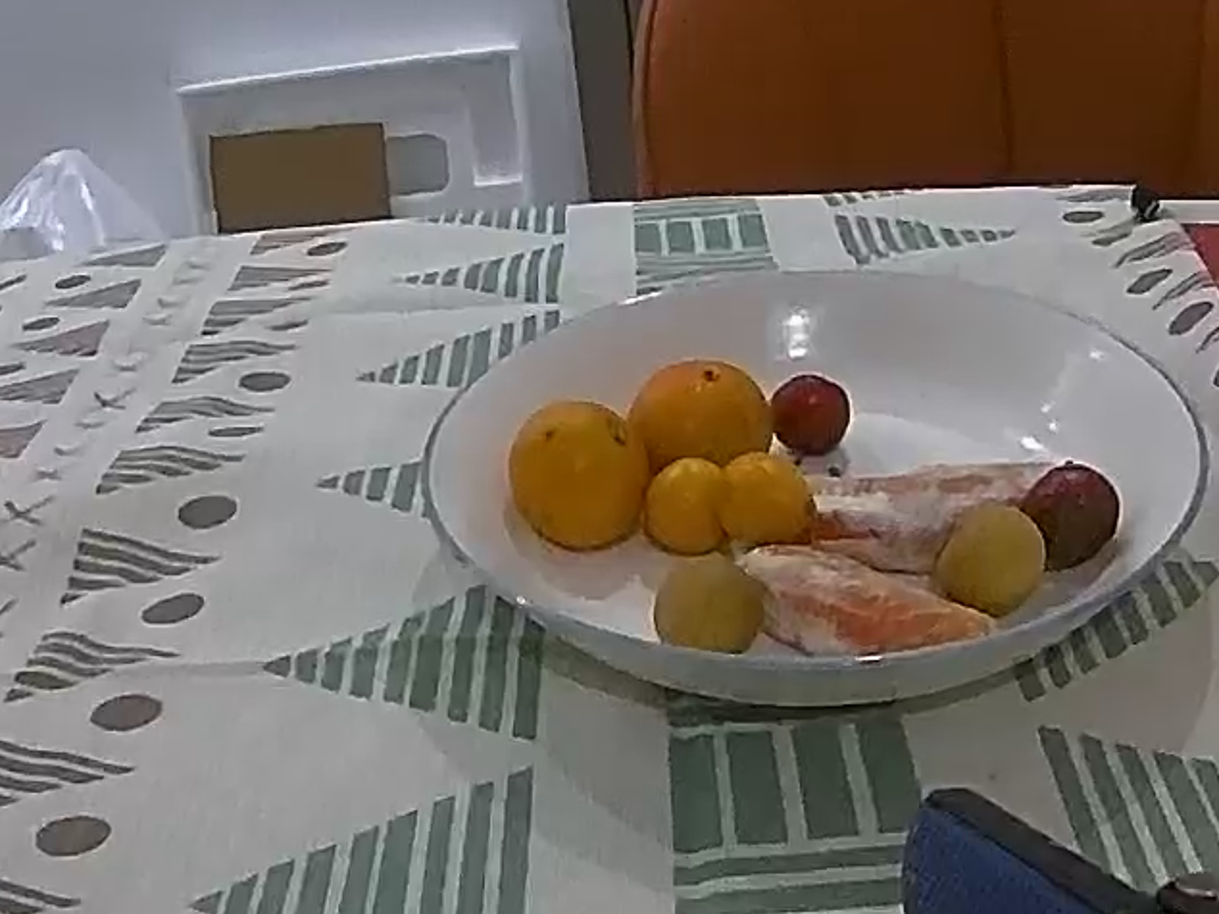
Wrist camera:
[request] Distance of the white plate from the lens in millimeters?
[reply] 423
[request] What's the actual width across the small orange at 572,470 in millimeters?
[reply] 38
